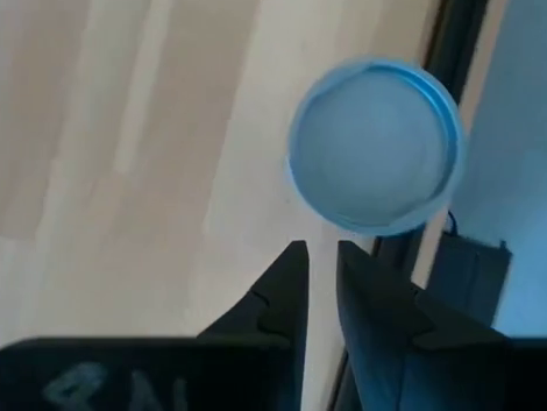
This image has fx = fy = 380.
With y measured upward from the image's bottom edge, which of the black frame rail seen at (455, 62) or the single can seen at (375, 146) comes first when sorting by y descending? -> The black frame rail.
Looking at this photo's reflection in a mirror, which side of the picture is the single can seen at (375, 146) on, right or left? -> Left.
